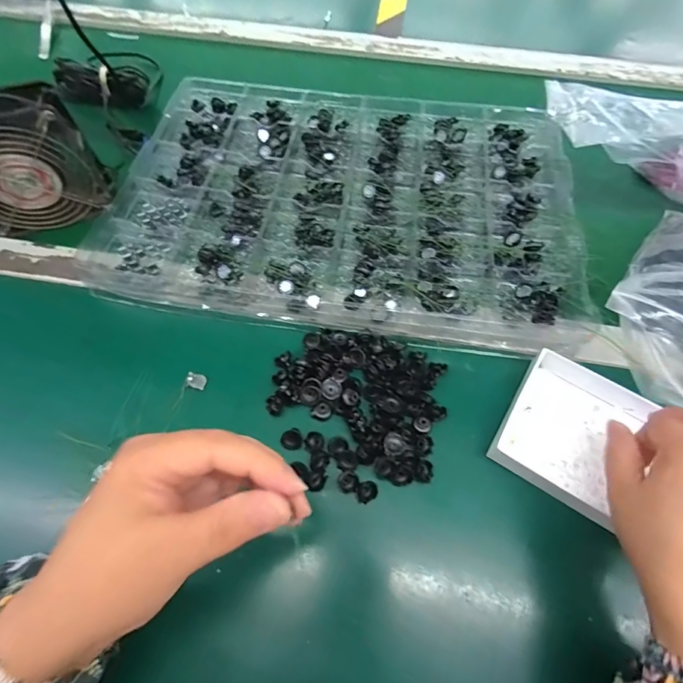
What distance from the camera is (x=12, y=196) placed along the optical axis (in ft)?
1.304

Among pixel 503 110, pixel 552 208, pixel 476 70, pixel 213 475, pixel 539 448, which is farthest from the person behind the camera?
pixel 476 70

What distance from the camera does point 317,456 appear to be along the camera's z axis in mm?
308

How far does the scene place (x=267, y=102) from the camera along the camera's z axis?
0.500 m

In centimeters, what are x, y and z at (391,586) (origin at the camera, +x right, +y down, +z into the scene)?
(5.3, 26.0, 43.7)

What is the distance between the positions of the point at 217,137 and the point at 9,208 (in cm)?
21.8

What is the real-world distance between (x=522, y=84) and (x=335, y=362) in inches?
20.33

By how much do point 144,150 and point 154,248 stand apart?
134 millimetres

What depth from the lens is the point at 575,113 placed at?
0.473 m

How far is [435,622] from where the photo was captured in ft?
1.329

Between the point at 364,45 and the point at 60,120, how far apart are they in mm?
437

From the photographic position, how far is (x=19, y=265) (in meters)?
0.406

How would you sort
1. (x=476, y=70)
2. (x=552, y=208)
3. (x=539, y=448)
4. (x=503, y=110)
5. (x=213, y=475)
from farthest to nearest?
(x=476, y=70) → (x=503, y=110) → (x=552, y=208) → (x=539, y=448) → (x=213, y=475)

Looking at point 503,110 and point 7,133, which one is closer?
point 7,133

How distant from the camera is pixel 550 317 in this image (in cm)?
34.6

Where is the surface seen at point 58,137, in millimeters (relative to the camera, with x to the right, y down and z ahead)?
(-251, -181, 372)

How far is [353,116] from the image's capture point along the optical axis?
489 mm

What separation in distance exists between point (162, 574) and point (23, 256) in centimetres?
38.7

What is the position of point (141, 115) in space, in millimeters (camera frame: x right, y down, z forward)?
(-271, -305, 567)

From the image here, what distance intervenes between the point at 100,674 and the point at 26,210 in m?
0.407

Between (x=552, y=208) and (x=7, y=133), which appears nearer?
(x=7, y=133)

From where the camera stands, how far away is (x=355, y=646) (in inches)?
16.68

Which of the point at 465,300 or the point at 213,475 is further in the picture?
the point at 465,300
